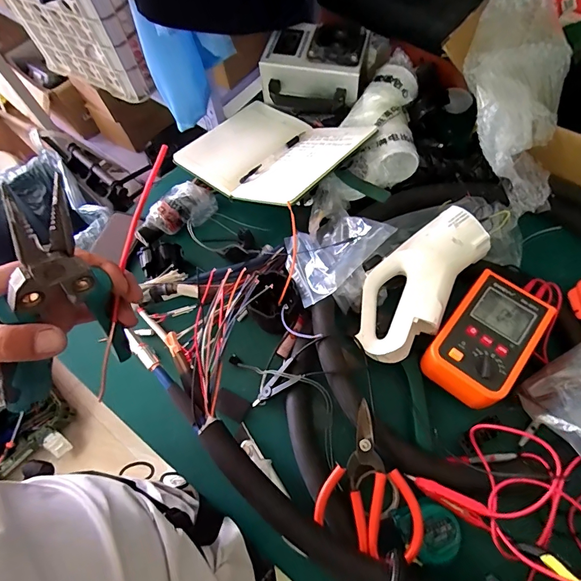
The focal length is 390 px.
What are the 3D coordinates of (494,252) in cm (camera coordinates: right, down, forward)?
(31.5, -5.8, 60.1)

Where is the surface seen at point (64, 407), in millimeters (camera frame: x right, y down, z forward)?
(-725, 377, 1276)

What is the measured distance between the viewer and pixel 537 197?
22.09 inches

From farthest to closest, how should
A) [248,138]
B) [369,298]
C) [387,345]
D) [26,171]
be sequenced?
[26,171]
[248,138]
[369,298]
[387,345]

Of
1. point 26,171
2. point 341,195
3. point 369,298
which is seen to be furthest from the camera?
point 26,171

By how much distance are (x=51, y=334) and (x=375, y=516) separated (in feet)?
1.237

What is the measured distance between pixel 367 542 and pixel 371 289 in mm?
304

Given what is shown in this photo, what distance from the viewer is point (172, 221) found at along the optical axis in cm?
64.4

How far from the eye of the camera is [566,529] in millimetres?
447

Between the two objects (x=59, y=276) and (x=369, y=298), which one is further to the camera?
(x=369, y=298)

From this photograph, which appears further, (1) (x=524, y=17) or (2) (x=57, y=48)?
(2) (x=57, y=48)

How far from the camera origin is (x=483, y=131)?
519 millimetres

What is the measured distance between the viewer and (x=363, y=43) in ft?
2.212

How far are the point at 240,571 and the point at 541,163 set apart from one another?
67.6cm

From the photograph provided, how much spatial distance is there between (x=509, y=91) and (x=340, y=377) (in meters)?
0.438

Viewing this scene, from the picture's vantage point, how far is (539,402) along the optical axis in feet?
1.529

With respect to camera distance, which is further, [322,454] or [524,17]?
[524,17]

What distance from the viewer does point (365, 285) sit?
1.799ft

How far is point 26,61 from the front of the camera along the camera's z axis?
1.673 metres

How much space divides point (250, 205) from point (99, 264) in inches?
14.55

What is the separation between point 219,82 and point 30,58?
125.3 centimetres

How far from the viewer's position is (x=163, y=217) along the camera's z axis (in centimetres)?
63.4

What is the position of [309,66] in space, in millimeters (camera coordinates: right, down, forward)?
(33, -379, 670)
